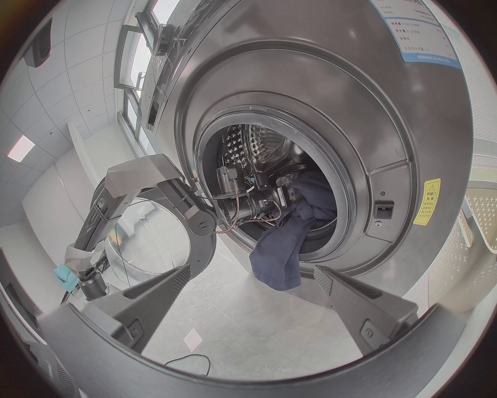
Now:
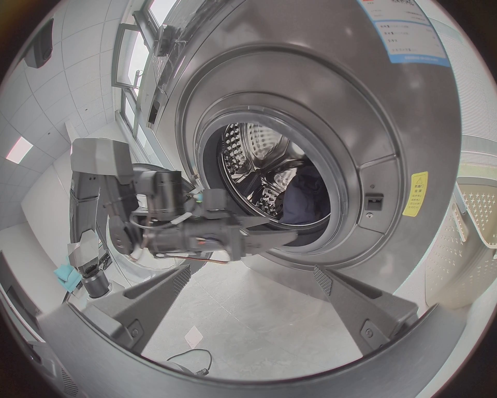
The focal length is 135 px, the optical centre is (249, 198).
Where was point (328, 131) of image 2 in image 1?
[336, 133]
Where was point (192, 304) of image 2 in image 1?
[191, 308]
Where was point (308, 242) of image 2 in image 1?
[312, 250]
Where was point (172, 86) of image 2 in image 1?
[171, 86]
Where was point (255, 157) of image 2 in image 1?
[257, 160]
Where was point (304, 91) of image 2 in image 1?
[311, 89]
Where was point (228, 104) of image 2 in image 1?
[229, 104]
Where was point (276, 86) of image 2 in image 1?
[280, 84]
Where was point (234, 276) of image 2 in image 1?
[235, 281]
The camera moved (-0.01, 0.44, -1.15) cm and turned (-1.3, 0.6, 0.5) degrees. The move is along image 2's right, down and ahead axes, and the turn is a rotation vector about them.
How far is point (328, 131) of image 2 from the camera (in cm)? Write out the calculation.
In image 1: (336, 133)
Lens distortion: too large to triangulate
Depth by eye ≈ 11.4 cm
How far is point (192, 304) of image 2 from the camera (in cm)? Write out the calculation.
In image 1: (191, 308)
Lens distortion: too large to triangulate
Depth by eye ≈ 57.7 cm
